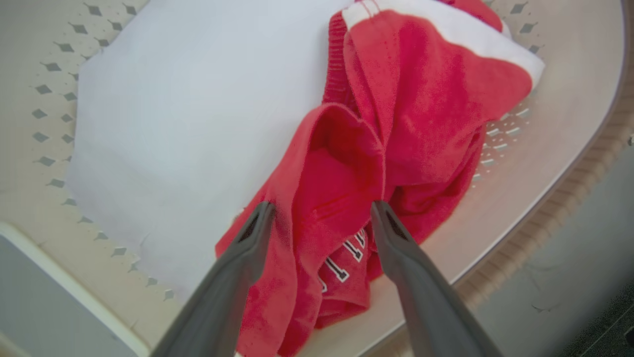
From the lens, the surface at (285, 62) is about 15.8 centimetres away.
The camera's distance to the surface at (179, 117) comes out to 15.6 centimetres.
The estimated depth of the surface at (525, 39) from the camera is 13.0 centimetres.
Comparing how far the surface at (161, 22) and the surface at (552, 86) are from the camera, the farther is the surface at (161, 22).
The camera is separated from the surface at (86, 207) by 14.0 centimetres.
